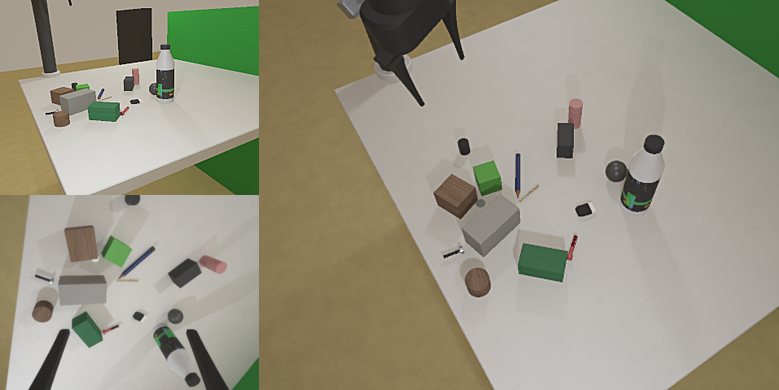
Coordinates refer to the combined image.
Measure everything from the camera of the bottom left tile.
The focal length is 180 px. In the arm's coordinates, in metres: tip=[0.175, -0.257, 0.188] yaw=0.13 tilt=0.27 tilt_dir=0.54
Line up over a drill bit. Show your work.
Drill bit: pixel (128, 280)
Spot straight below the gripper: (95, 251)
Error right in the picture ≈ 0.077 m
Error up in the picture ≈ -0.087 m
Picture right, in the arm's axes = (cos(yaw), sin(yaw)) = (cos(0.13), sin(0.13)) = (0.992, 0.130)
Picture up, in the arm's axes = (-sin(yaw), cos(yaw)) = (-0.130, 0.992)
Move = error right × picture right + error up × picture up = 0.077 × (0.992, 0.130) + (-0.087) × (-0.130, 0.992) = (0.088, -0.076) m
Goal = tip + move = (0.175, -0.257) + (0.088, -0.076) = (0.263, -0.333) m
Length of the move = √(0.088² + (-0.076)²) = 0.116 m
Lined up before moving (within 0.02 m)? 0.116 ≥ 0.02, so no
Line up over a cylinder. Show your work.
Cylinder: pixel (132, 199)
Spot straight below the gripper: (95, 251)
Error right in the picture ≈ 0.078 m
Error up in the picture ≈ 0.088 m
Picture right, in the arm's axes = (cos(yaw), sin(yaw)) = (cos(0.13), sin(0.13)) = (0.992, 0.130)
Picture up, in the arm's axes = (-sin(yaw), cos(yaw)) = (-0.130, 0.992)
Move = error right × picture right + error up × picture up = 0.078 × (0.992, 0.130) + 0.088 × (-0.130, 0.992) = (0.066, 0.097) m
Goal = tip + move = (0.175, -0.257) + (0.066, 0.097) = (0.241, -0.160) m
Length of the move = √(0.066² + 0.097²) = 0.117 m
Lined up before moving (within 0.02 m)? 0.117 ≥ 0.02, so no
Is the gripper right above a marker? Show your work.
Marker: pixel (137, 261)
Spot straight below the gripper: (95, 251)
Error right in the picture ≈ 0.097 m
Error up in the picture ≈ -0.039 m
Picture right, in the arm's axes = (cos(yaw), sin(yaw)) = (cos(0.13), sin(0.13)) = (0.992, 0.130)
Picture up, in the arm's axes = (-sin(yaw), cos(yaw)) = (-0.130, 0.992)
Move = error right × picture right + error up × picture up = 0.097 × (0.992, 0.130) + (-0.039) × (-0.130, 0.992) = (0.101, -0.026) m
Goal = tip + move = (0.175, -0.257) + (0.101, -0.026) = (0.276, -0.283) m
Length of the move = √(0.101² + (-0.026)²) = 0.104 m
Lined up (within 0.02 m)? 0.104 ≥ 0.02, so no
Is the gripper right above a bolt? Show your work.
Bolt: pixel (45, 279)
Spot straight below the gripper: (95, 251)
Error right in the picture ≈ -0.108 m
Error up in the picture ≈ -0.061 m
Picture right, in the arm's axes = (cos(yaw), sin(yaw)) = (cos(0.13), sin(0.13)) = (0.992, 0.130)
Picture up, in the arm's axes = (-sin(yaw), cos(yaw)) = (-0.130, 0.992)
Move = error right × picture right + error up × picture up = -0.108 × (0.992, 0.130) + (-0.061) × (-0.130, 0.992) = (-0.099, -0.075) m
Goal = tip + move = (0.175, -0.257) + (-0.099, -0.075) = (0.076, -0.332) m
Length of the move = √((-0.099)² + (-0.075)²) = 0.124 m
Lined up (within 0.02 m)? 0.124 ≥ 0.02, so no
